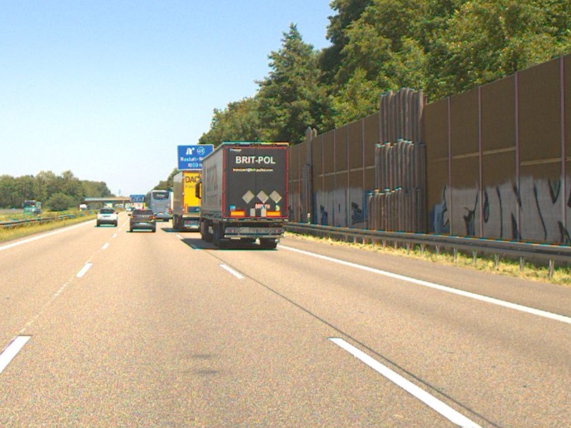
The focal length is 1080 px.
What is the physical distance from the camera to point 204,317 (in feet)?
51.0

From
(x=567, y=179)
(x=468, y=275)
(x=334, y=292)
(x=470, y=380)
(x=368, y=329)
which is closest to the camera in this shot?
(x=470, y=380)

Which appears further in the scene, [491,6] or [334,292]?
[491,6]

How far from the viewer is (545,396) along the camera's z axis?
31.2 ft

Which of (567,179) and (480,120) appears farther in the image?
(480,120)

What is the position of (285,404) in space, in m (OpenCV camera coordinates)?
(0.00, 1.46, 8.80)

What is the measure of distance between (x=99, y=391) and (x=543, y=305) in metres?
11.2

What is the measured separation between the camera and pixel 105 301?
1822cm

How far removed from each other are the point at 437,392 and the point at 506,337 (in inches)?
176

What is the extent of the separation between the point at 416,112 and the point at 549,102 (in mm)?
14984

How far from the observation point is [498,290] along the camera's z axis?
71.1ft

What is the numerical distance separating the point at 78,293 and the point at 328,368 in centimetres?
1008

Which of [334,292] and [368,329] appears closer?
[368,329]

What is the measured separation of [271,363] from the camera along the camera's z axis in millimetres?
11133

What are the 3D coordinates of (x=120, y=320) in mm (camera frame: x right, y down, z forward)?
(-2311, 1429, 15082)

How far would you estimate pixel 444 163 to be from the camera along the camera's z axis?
46932mm

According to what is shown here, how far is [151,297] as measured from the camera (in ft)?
62.7

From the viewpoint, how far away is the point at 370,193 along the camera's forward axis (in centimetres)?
5155

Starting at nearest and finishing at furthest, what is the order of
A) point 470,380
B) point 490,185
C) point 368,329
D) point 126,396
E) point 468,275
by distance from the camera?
1. point 126,396
2. point 470,380
3. point 368,329
4. point 468,275
5. point 490,185

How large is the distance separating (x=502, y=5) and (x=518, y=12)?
0.65 meters

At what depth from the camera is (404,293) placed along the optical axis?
20.7 m

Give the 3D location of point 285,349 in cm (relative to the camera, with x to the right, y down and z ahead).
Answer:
(0, 144, 1214)

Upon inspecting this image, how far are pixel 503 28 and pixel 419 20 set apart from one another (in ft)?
110
